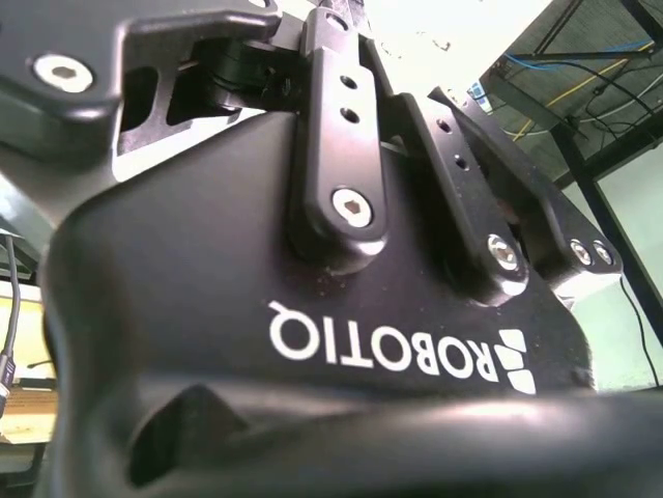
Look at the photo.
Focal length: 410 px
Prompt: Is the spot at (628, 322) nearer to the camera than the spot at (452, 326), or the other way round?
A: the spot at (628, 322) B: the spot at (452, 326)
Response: B

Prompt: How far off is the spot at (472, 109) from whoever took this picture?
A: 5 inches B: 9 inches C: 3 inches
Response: A

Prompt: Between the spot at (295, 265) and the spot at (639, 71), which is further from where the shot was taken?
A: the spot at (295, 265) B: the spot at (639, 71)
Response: B

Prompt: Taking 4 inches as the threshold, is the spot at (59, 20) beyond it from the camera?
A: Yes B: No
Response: B

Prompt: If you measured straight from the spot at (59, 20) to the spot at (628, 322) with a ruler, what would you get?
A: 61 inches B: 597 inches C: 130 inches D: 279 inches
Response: A

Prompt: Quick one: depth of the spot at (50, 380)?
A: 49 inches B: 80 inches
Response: A

